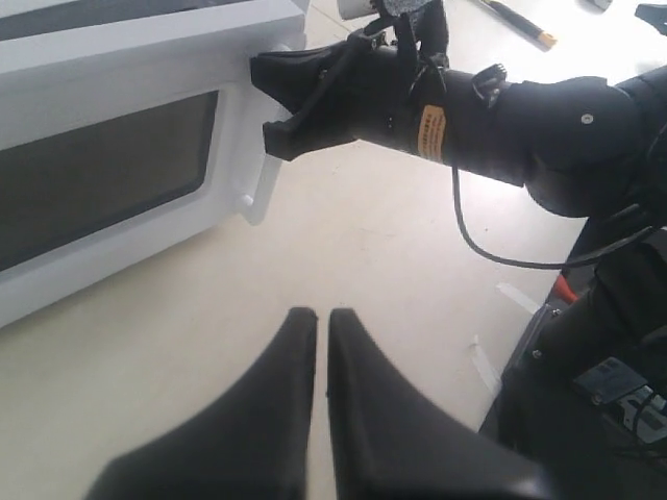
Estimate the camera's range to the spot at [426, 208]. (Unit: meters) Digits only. 0.692
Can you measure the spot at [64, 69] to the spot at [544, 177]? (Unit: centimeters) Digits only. 27.6
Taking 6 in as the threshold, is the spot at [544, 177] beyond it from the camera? Yes
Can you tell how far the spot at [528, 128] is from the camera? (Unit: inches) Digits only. 11.6
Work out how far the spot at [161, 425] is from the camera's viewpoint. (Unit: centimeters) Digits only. 43.2
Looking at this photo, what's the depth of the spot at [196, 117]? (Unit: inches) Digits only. 15.8
